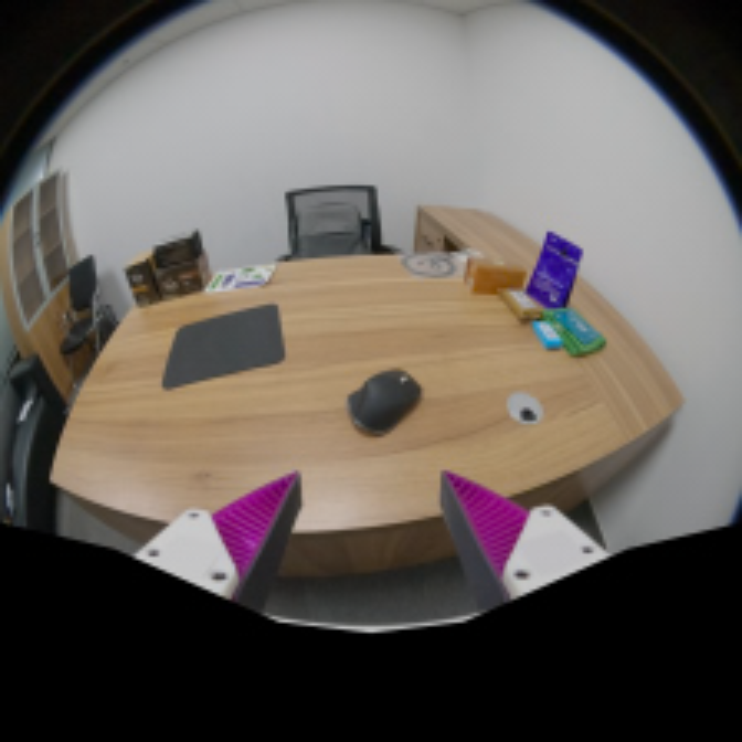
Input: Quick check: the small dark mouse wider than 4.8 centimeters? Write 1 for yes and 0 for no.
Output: 1
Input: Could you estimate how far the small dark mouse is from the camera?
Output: 39 centimeters
